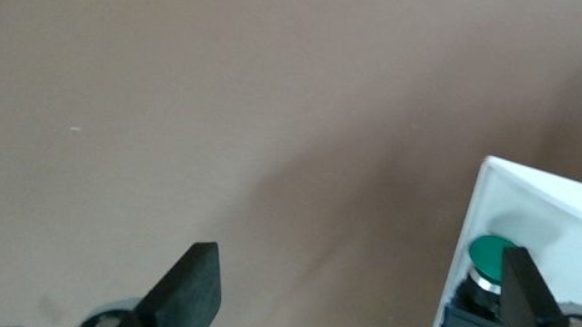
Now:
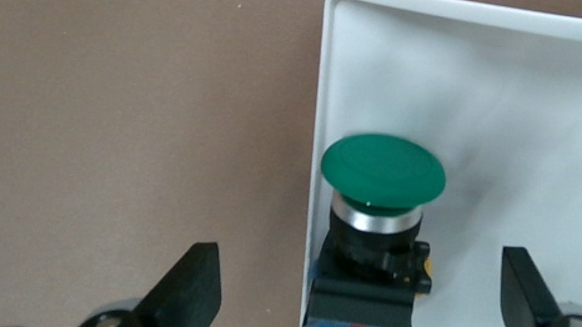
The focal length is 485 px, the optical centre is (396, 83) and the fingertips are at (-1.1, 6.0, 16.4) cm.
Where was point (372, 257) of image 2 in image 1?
[487, 304]
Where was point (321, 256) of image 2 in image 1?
[456, 296]
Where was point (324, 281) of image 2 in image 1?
[456, 310]
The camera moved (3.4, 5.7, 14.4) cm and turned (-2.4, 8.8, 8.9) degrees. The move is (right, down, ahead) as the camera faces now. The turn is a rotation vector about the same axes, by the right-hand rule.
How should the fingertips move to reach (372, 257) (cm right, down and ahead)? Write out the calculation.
Match in image 1: (487, 304)
Lens distortion: small
Without the rotation = (487, 304) rotated by (2.4, -8.8, -8.9) degrees = (441, 265)
Disparity in x = 441 - 372 = 69 px
Pixels from centre = 441 - 396 = 45 px
Depth = (focal length · move right - pixels from centre · move ahead) / disparity = (485 · 3.4 - 45 · 14.4) / 69 = (1649 - 648) / 69 = 1001 / 69 = 14.5 cm
Right of the camera = (x - centre x) · depth / focal length = (372 - 396) · 14.5 / 485 = -0.7 cm
Down from the camera = (y - centre y) · depth / focal length = (257 - 83) · 14.5 / 485 = 5.2 cm
Offset = (right, down, depth) - fingertips = (-0.7, 5.2, 14.5) - (-1.1, 6.0, 16.4) = (0.4, -0.8, -1.9) cm
Would closing now pinch that exact spot? yes
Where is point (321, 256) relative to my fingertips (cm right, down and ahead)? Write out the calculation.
Match in image 1: (456, 296)
Lens distortion: small
Without the rotation = (456, 296) rotated by (2.4, -8.8, -8.9) degrees = (411, 264)
Disparity in x = 411 - 321 = 90 px
Pixels from centre = 411 - 396 = 15 px
Depth = (focal length · move right - pixels from centre · move ahead) / disparity = (485 · 3.4 - 15 · 14.4) / 90 = (1649 - 216) / 90 = 1433 / 90 = 15.9 cm
Right of the camera = (x - centre x) · depth / focal length = (321 - 396) · 15.9 / 485 = -2.5 cm
Down from the camera = (y - centre y) · depth / focal length = (256 - 83) · 15.9 / 485 = 5.7 cm
Offset = (right, down, depth) - fingertips = (-2.5, 5.7, 15.9) - (-1.1, 6.0, 16.4) = (-1.4, -0.3, -0.5) cm
Would closing now pinch that exact spot? yes
